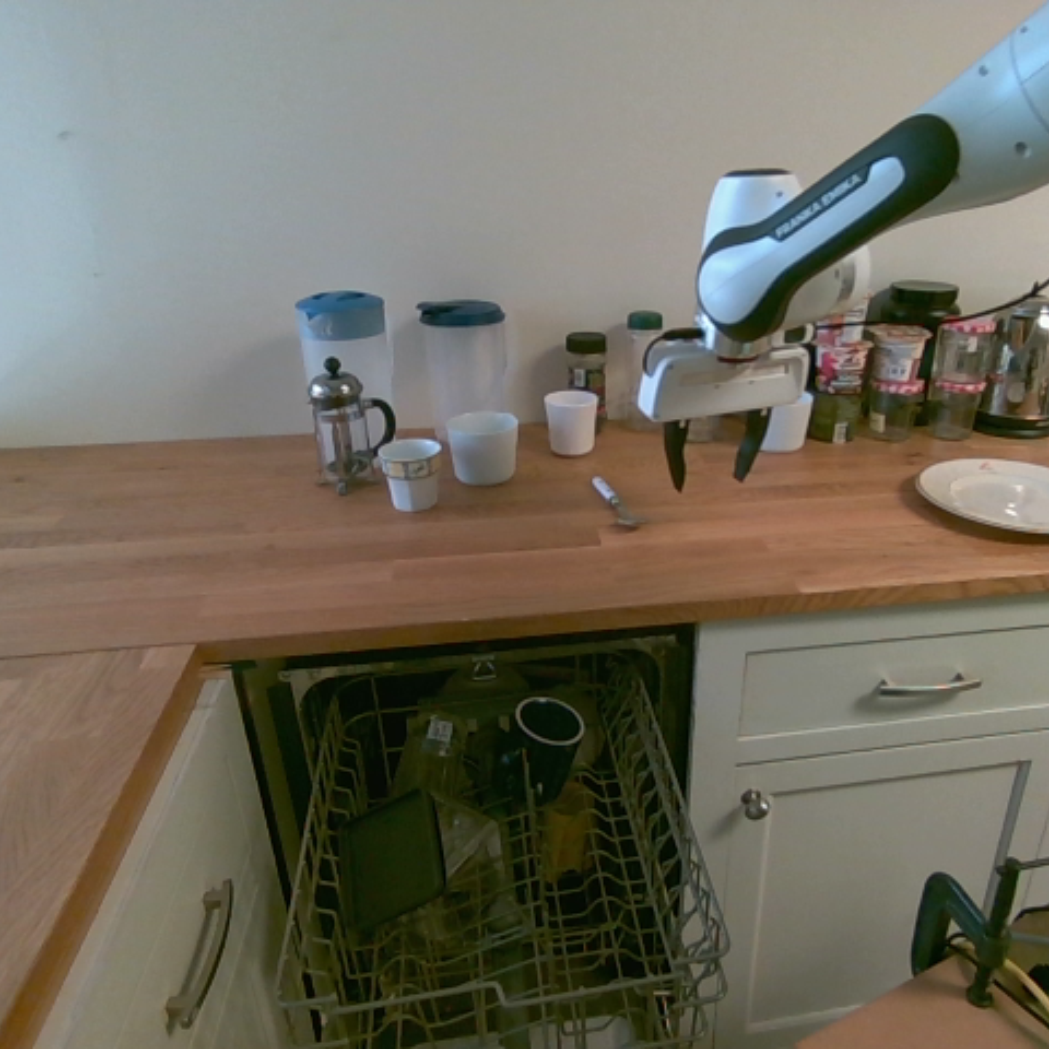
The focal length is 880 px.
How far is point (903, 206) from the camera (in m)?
0.644
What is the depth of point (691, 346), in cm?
92.0
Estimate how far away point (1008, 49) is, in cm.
59.9
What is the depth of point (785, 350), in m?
0.943
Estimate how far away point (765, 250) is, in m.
0.726
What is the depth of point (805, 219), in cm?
69.5
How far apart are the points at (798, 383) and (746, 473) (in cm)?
12.0
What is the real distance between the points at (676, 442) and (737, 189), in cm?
27.1
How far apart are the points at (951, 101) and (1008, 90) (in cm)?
3.8
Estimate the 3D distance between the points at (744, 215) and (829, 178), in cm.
16.6
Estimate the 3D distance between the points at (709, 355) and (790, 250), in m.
0.215
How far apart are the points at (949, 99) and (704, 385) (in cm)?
37.3
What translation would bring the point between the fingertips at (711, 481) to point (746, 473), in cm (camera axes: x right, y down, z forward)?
4.1, -1.0, 0.0
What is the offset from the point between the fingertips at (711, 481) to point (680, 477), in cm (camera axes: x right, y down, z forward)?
-4.0, -0.3, -3.8
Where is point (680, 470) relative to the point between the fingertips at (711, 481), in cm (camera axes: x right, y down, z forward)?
-4.0, -1.0, -4.3
